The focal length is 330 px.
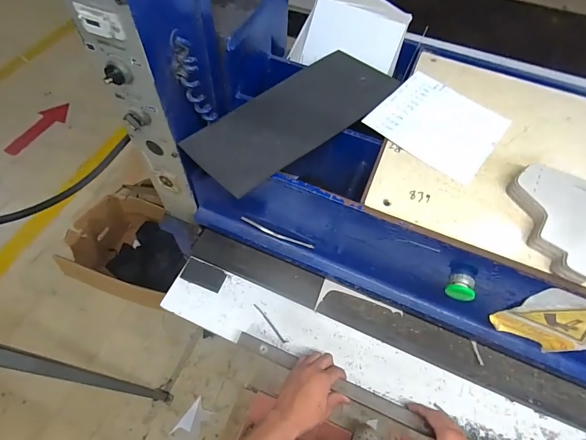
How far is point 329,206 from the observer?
0.495 meters

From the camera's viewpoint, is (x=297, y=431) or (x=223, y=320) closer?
(x=297, y=431)

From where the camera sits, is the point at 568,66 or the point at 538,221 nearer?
the point at 538,221

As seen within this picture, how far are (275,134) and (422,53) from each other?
399 millimetres

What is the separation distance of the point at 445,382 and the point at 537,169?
0.403 m

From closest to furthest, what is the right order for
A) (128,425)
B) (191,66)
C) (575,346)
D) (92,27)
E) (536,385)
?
(92,27) → (191,66) → (575,346) → (536,385) → (128,425)

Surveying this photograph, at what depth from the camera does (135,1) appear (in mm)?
358

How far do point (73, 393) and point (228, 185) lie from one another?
160.4 centimetres

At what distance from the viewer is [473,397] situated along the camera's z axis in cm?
61.3

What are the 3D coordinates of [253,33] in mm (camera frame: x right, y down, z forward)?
(-72, -340, 605)

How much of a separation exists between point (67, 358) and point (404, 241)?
1875 millimetres

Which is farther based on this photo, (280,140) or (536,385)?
(536,385)

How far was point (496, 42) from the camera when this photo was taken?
1.529 metres

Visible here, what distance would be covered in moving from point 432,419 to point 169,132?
0.611m

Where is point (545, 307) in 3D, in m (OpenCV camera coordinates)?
(0.359, 0.125, 0.482)

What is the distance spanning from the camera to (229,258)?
2.386 ft

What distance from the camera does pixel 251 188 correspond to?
0.473 metres

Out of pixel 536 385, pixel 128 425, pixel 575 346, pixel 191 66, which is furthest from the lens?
pixel 128 425

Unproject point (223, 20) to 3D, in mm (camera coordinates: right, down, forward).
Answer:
(-117, -333, 555)

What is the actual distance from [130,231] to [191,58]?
1660 millimetres

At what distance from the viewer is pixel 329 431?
132.6cm

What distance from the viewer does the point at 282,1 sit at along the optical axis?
0.726 meters

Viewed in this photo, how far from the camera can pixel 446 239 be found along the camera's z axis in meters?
0.451
